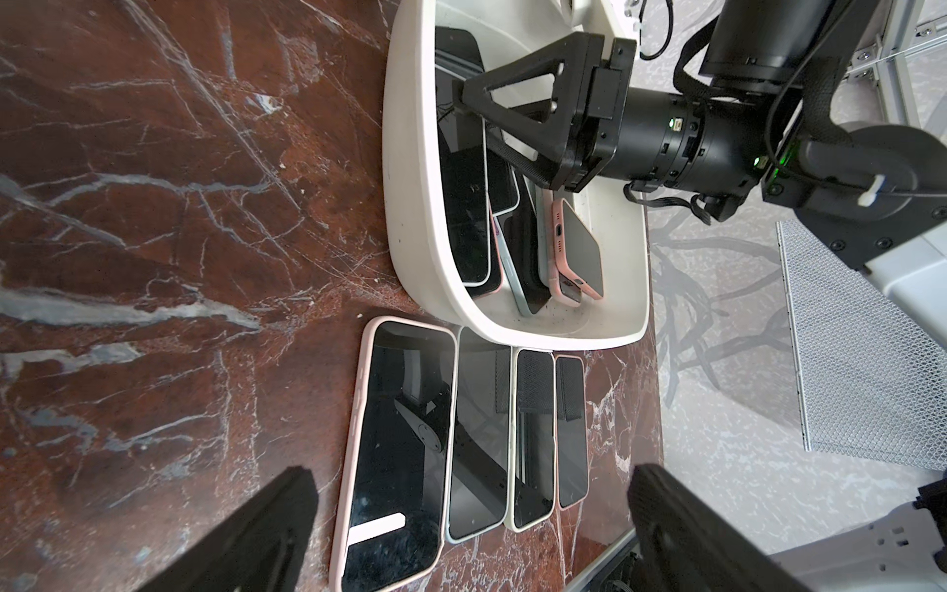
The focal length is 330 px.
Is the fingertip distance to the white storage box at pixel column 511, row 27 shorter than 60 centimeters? Yes
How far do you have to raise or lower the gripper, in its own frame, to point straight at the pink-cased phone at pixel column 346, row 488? Down: 8.8 centimeters
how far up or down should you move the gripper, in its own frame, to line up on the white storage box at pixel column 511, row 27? Up: 15.5 centimeters
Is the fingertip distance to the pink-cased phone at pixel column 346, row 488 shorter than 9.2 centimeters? No
